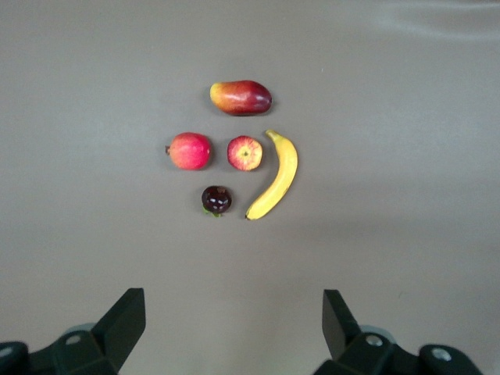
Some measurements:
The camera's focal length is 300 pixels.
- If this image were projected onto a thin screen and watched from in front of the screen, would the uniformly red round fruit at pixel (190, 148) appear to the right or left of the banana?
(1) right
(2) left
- (2)
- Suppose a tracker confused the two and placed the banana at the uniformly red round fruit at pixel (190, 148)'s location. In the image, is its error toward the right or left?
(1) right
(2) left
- (2)
